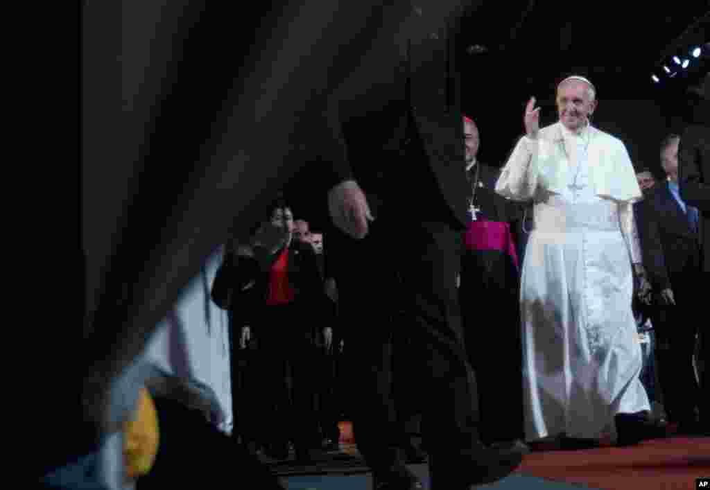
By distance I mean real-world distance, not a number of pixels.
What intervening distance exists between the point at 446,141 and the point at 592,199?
2768mm

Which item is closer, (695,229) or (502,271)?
(502,271)

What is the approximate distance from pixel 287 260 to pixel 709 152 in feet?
6.93

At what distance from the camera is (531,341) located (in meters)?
5.40

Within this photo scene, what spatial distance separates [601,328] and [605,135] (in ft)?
3.08

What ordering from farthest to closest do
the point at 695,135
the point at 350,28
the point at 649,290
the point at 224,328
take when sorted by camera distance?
the point at 649,290 > the point at 695,135 > the point at 224,328 > the point at 350,28

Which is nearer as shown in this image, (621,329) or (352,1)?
(352,1)

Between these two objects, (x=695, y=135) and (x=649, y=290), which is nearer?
(x=695, y=135)

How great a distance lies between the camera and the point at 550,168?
17.3 feet

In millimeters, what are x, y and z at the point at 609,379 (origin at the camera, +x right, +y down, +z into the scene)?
(1183, 626, 5266)

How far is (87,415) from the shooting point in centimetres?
88

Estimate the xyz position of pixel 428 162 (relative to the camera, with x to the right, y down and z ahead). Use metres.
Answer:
(0.17, -0.19, 2.60)

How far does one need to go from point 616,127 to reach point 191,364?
11588 mm

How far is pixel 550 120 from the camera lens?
13664mm

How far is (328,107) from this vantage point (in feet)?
2.31

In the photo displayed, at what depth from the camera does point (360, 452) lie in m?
2.79

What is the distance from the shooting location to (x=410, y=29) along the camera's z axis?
638 millimetres

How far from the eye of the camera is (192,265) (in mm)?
782

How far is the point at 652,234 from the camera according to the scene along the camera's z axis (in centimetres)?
645

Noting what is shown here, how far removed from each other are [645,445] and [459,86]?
3173 mm

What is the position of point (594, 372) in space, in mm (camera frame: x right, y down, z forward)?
(1120, 597, 5289)

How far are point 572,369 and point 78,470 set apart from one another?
4.58 m

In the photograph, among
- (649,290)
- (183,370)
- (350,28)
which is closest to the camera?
(350,28)
